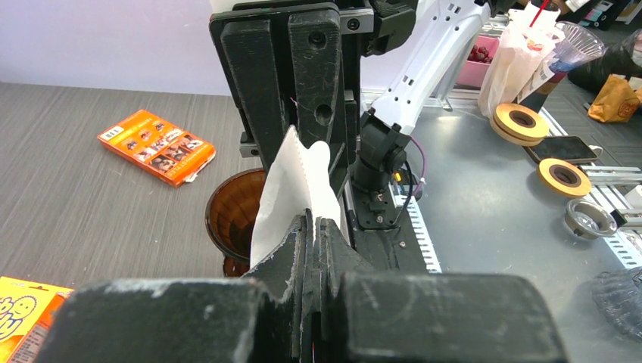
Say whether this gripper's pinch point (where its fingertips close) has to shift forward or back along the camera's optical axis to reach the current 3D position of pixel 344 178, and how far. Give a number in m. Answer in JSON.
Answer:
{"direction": "forward", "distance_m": 0.059}

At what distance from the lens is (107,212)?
0.497 metres

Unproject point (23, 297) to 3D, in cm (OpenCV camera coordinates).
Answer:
(-33.7, 13.1, 36.6)

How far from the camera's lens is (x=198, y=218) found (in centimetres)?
51.3

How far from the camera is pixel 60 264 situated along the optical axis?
43.7 centimetres

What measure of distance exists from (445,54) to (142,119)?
53.2cm

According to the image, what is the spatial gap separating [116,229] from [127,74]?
0.393 meters

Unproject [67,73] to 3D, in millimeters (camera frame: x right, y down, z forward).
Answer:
(-543, -232, 691)

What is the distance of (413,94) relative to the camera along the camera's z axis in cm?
45.9

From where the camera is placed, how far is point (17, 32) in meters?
0.623

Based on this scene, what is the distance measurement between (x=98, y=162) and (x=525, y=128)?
85.5 centimetres

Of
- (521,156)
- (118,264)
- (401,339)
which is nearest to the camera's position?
(401,339)

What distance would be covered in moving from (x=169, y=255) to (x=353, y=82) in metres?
0.400

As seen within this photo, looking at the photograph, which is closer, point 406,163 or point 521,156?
point 406,163

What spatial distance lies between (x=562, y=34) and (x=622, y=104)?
2555 millimetres

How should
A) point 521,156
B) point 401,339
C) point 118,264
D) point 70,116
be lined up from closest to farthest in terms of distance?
point 401,339, point 118,264, point 70,116, point 521,156

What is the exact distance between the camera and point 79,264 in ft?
1.444

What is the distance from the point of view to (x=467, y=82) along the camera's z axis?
0.880 meters

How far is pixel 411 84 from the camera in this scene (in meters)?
0.461

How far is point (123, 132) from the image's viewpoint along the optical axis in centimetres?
58.0

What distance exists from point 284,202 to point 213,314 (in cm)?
11.6

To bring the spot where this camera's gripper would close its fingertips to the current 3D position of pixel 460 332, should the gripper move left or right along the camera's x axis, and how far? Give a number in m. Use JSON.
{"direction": "right", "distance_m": 0.016}

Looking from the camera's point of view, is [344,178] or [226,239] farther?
[226,239]

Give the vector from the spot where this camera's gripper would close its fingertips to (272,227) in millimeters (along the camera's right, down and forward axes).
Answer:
(-20, 3, 8)

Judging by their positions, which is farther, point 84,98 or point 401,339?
point 84,98

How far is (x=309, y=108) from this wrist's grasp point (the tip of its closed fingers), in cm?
5.3

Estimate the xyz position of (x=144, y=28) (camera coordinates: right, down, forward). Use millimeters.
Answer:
(-346, -302, 636)
